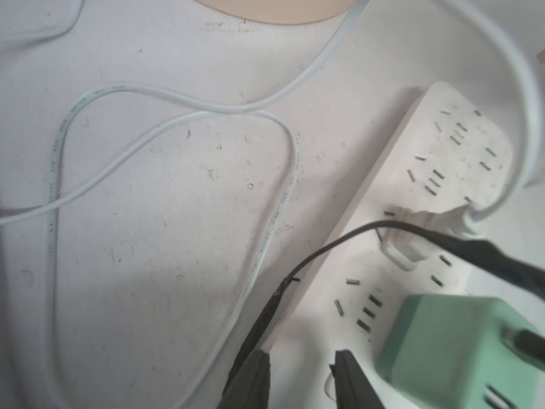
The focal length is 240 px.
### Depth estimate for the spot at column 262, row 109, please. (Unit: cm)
16.7cm.

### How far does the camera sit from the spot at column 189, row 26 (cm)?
17.4cm.

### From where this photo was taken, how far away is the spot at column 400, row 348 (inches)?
4.4in.

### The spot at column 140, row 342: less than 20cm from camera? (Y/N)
Y.

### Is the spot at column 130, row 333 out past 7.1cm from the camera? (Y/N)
Y.

